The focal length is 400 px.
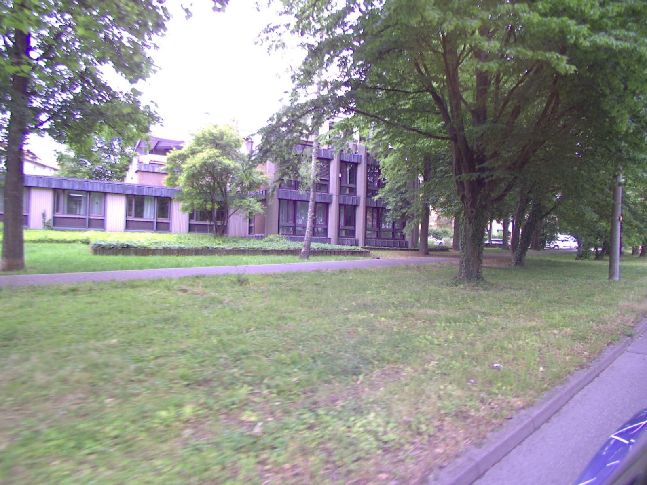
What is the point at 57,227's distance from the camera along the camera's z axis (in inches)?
993

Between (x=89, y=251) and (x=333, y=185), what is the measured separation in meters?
16.8

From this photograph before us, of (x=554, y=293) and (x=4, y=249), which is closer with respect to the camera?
(x=554, y=293)

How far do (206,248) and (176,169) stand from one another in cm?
728

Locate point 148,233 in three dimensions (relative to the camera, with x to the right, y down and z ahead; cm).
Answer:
(-1107, -52, 2472)

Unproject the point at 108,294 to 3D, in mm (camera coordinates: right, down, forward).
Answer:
(-4709, 1081, 8543)

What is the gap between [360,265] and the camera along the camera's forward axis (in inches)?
686

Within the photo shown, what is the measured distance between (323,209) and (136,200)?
1563cm

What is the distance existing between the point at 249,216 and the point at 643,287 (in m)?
21.2

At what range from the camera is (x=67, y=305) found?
7.32 m

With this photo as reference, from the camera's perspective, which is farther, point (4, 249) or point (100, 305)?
point (4, 249)

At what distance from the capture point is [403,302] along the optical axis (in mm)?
8896

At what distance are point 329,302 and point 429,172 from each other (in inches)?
865

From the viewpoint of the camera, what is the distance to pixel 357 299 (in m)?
9.23

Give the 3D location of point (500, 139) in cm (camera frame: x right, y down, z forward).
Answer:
(444, -251, 1034)

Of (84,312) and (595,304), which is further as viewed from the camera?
(595,304)

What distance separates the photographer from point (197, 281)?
430 inches

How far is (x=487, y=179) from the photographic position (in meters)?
10.7

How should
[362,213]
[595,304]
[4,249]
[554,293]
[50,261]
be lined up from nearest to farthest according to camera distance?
[595,304]
[554,293]
[4,249]
[50,261]
[362,213]

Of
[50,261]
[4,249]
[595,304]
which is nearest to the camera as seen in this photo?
[595,304]

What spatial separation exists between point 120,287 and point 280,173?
18.4 feet

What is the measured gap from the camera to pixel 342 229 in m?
30.9

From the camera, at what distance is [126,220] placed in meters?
27.3
